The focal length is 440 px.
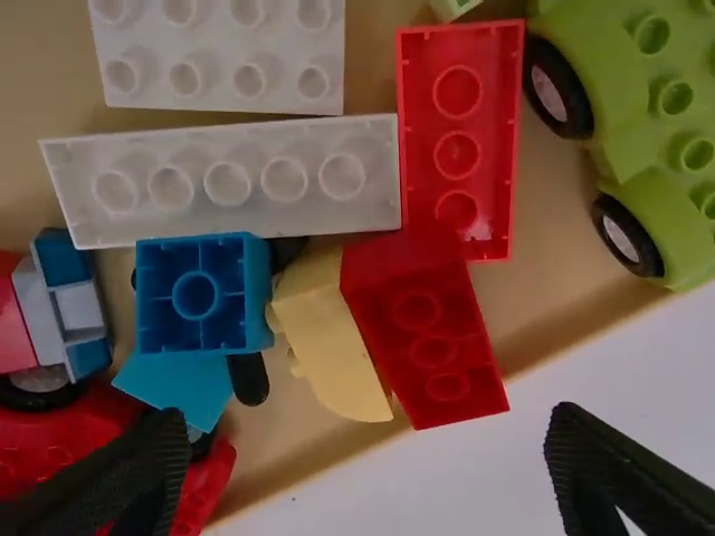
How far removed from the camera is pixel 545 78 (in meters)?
0.108

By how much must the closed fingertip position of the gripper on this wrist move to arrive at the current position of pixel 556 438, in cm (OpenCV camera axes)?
(3.9, 0.0, -0.4)

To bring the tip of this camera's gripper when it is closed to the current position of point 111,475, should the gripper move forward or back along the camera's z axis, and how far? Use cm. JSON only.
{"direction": "back", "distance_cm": 2.8}

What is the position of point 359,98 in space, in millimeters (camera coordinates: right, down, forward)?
(-2, -50, 124)

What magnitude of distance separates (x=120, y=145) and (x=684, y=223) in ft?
0.504

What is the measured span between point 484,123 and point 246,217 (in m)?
0.071

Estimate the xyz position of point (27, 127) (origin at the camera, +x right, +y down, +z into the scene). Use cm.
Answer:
(-10.2, -4.3, 13.0)

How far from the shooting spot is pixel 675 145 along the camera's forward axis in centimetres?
11.0

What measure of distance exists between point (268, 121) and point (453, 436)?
0.456 feet

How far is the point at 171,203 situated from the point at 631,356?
170 mm

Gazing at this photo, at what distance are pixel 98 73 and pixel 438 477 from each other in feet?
0.632

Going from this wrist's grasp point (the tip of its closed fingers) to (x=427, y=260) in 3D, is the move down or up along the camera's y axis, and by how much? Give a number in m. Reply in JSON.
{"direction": "up", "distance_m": 0.037}

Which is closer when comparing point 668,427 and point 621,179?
point 621,179

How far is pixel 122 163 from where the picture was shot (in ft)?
0.397

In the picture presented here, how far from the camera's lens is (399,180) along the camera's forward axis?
122 mm

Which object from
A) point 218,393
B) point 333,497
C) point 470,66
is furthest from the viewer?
point 333,497

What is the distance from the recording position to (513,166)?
11.9 cm

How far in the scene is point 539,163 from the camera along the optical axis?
5.23 inches

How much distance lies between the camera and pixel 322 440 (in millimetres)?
170

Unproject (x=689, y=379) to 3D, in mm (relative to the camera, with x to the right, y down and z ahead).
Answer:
(126, 42, 168)

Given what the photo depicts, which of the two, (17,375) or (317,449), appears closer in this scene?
(17,375)

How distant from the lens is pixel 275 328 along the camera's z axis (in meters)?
0.123

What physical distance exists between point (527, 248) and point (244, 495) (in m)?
0.148

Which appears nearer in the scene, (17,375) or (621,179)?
(621,179)

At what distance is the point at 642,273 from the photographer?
0.126 m

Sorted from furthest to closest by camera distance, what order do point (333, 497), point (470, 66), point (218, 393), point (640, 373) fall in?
point (333, 497) > point (640, 373) > point (218, 393) > point (470, 66)

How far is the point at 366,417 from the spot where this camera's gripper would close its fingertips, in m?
0.038
